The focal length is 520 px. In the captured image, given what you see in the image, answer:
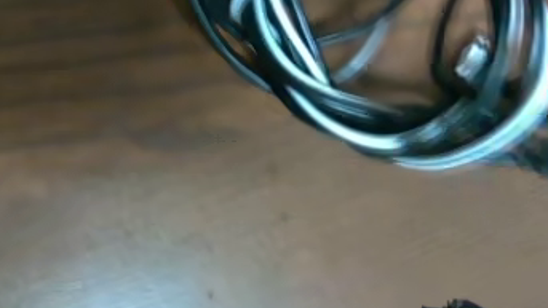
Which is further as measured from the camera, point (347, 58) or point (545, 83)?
point (347, 58)

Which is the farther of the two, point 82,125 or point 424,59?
point 424,59

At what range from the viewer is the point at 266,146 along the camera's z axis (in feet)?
0.659

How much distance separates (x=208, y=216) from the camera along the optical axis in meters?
0.191

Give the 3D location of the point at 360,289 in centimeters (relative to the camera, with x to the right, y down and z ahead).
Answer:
(3.3, 5.4, 21.5)

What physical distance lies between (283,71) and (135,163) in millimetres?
61

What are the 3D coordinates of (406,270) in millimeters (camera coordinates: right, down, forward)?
(53, 48, 224)

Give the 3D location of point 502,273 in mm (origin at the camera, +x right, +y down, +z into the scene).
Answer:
(97, 52, 243)

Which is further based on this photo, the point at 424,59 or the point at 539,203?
the point at 539,203

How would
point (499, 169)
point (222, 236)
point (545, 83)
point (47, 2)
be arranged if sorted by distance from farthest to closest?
1. point (499, 169)
2. point (222, 236)
3. point (47, 2)
4. point (545, 83)

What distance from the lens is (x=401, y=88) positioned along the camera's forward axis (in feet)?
0.740

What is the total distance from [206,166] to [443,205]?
0.343ft

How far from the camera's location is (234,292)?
0.195m

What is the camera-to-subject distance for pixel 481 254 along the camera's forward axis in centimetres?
23.9

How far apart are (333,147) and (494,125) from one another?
6.7 centimetres

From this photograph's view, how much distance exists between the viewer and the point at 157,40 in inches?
7.30

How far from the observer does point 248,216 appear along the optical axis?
0.198m

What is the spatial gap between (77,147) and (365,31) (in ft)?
0.405

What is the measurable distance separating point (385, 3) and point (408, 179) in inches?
2.89

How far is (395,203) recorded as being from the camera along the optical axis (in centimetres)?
22.3

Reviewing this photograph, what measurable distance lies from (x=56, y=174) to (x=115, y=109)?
0.031m

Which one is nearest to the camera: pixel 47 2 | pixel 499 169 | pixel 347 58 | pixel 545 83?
pixel 545 83

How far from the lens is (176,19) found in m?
0.188
